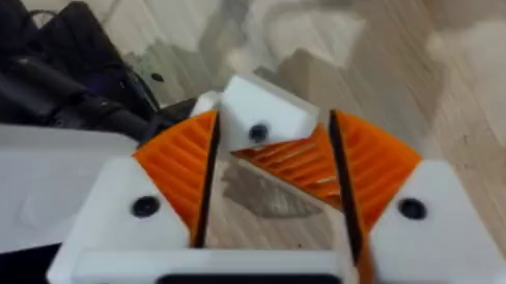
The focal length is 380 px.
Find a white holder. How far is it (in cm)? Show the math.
Pixel: (257, 111)
Edges: (264, 79), (274, 142)
Size in pixels = √((274 − 264)² + (142 − 79)²) = 64 px
Physical size ≈ 3.3 cm
Distance from the camera = focal length × physical size / size in pixels = 380 × 3.3 / 64 = 19.6 cm
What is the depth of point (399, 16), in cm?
33.4
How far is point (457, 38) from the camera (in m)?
0.33
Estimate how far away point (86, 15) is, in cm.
39.7
